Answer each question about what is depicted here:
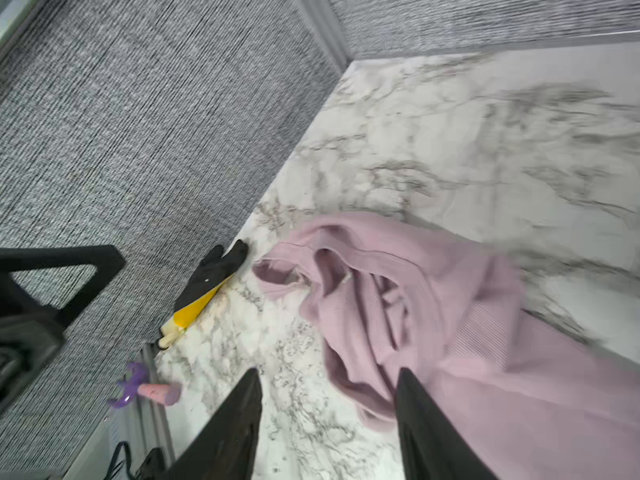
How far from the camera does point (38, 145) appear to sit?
1.296 ft

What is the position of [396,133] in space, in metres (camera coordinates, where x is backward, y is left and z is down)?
(-0.397, -0.116, -0.151)

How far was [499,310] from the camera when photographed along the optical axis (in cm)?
20.4

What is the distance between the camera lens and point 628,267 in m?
0.199

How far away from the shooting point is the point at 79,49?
38.1cm

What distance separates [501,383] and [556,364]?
0.042 meters

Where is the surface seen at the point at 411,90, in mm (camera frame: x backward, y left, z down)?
(-414, -145, -223)

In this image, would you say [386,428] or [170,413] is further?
[170,413]

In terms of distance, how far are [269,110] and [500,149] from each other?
0.446 metres

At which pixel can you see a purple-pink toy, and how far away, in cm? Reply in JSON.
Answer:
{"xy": [143, 388], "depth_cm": 49.3}

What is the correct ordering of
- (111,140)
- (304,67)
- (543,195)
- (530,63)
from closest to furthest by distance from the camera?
(543,195), (530,63), (111,140), (304,67)

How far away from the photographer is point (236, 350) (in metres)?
0.423

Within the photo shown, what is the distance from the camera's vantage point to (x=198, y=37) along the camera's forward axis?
1.488ft

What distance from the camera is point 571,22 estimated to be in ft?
0.994

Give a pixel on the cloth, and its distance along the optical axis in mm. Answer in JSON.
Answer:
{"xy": [455, 333], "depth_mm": 209}

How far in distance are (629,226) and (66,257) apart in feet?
1.297

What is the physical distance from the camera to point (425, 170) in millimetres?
341

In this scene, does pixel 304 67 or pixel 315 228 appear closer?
pixel 315 228

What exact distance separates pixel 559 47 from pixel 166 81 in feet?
1.836
